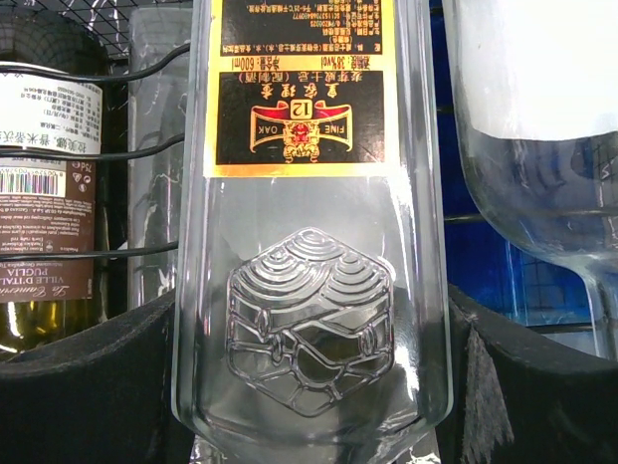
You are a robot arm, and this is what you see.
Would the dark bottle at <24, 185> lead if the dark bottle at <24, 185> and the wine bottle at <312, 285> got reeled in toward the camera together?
no

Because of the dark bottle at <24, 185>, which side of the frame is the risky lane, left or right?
left

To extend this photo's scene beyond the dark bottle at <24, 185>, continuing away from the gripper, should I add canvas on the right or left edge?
left

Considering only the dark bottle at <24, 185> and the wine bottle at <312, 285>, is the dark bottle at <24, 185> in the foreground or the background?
the background

